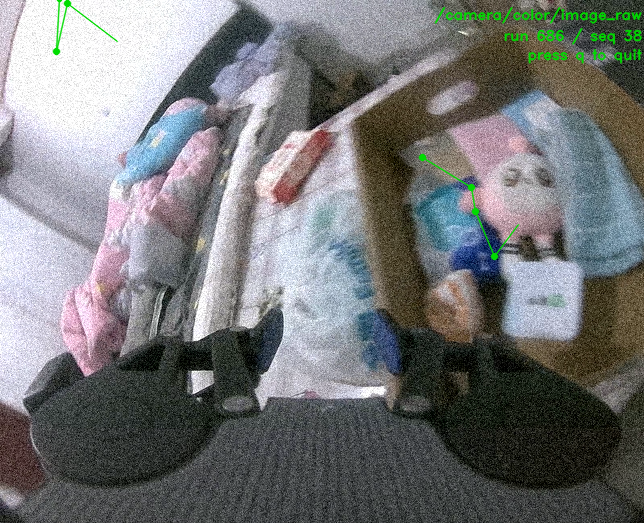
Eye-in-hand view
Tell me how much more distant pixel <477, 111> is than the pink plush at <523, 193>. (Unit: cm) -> My estimate is 13.3 centimeters.
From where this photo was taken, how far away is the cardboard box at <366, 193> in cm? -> Roughly 31.9 centimeters.
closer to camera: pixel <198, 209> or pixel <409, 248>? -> The nearer one is pixel <409, 248>.
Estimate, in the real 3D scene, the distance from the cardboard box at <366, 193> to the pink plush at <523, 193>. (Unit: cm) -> Looks like 16.3 centimeters.
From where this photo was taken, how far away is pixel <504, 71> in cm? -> Maybe 30.0 centimeters.
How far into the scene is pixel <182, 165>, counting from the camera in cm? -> 118.3 centimeters from the camera.
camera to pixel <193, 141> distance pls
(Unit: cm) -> Somewhere near 118.2 centimeters.
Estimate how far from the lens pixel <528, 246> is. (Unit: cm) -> Approximately 24.6 centimeters.
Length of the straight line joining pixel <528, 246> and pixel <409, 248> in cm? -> About 13.0 centimeters apart.
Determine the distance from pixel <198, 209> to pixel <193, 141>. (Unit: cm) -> The distance is about 39.3 centimeters.
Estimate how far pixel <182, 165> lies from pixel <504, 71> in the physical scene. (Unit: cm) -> roughly 125.0 centimeters
